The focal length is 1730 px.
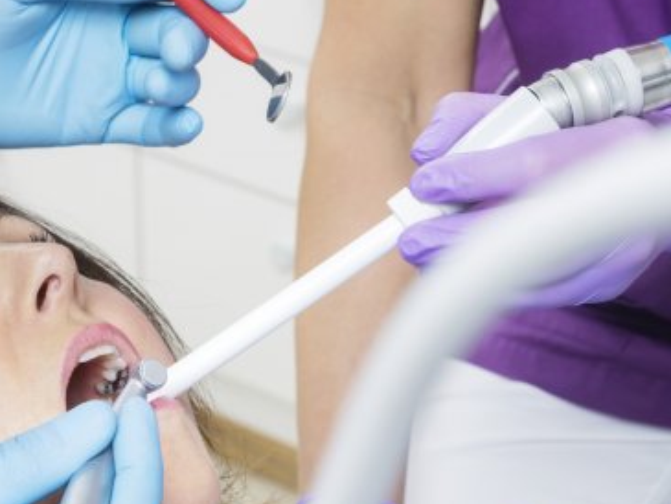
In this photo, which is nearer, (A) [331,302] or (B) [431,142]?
(B) [431,142]

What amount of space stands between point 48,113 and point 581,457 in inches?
22.7

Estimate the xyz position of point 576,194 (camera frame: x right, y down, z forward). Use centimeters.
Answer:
(6, -1, 41)

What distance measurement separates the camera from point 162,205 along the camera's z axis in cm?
283

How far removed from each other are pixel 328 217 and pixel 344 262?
555 millimetres

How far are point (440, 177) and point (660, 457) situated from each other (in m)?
0.58

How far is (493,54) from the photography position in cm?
176

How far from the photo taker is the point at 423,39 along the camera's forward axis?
1631 mm

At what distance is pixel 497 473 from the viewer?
1.57m

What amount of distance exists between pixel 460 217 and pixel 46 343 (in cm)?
30

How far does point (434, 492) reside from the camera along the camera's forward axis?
1587mm

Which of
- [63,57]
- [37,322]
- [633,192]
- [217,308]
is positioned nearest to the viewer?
[633,192]

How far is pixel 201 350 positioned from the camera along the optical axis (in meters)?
1.12

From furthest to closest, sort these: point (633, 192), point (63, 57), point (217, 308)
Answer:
point (217, 308) > point (63, 57) > point (633, 192)

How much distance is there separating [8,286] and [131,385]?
145 millimetres

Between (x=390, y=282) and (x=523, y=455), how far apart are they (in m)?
0.21

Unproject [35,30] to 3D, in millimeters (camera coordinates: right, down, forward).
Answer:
(-247, -182, 1433)

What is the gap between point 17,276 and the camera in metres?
1.21

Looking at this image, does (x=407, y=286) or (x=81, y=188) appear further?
(x=81, y=188)

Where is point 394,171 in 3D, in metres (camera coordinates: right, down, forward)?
(0.06, -0.07, 1.63)

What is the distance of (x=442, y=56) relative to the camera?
1645 mm

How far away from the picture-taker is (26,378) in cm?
116
